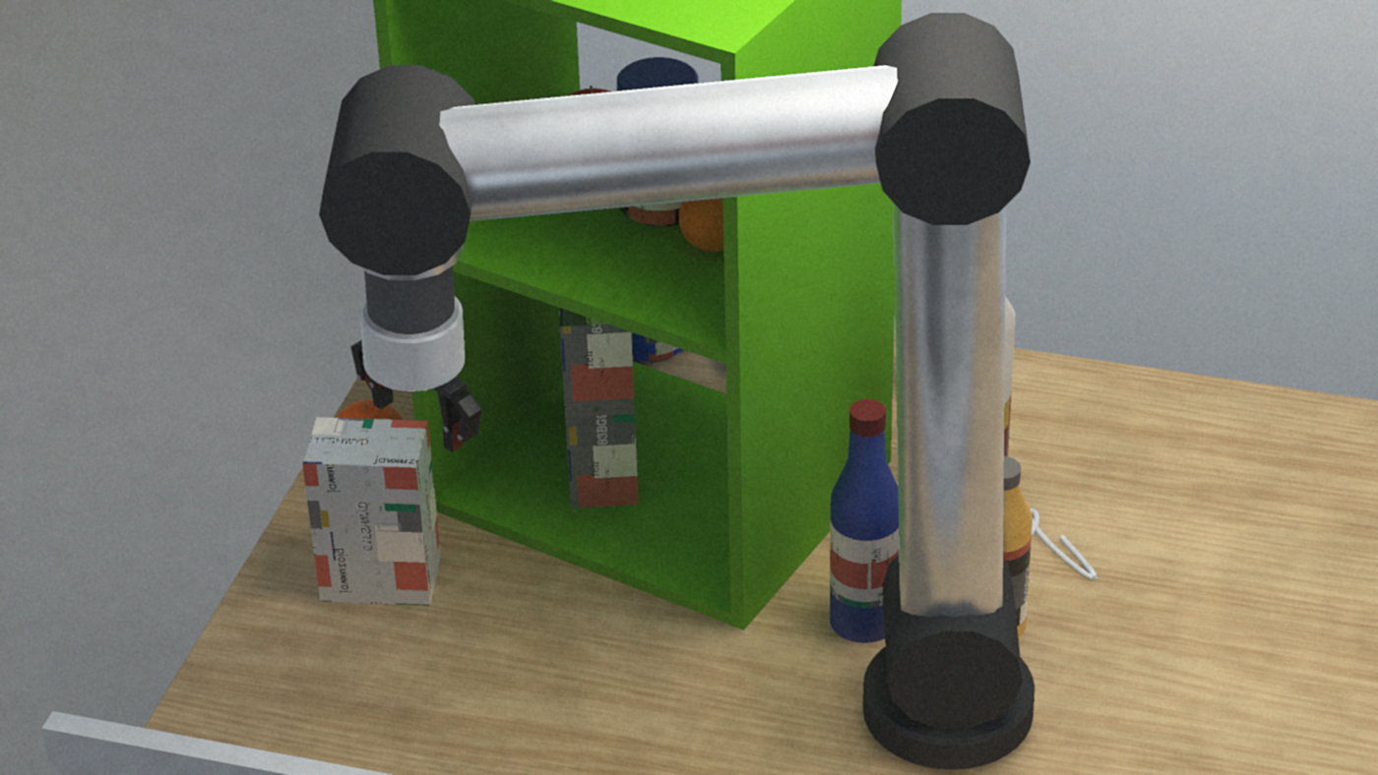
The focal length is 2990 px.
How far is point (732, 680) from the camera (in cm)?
254.2
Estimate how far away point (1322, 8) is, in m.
2.990
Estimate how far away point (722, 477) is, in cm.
274.0
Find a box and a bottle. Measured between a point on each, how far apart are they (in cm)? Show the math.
Box: at (372, 510), depth ≈ 256.5 cm
Bottle: at (862, 528), depth ≈ 249.8 cm
Offset across the image ≈ 41.7 cm
Depth offset = 256.5 - 249.8 = 6.7 cm
Total distance = √(offset across the image² + depth offset²) = √(41.7² + 6.7²) = 42.2 cm
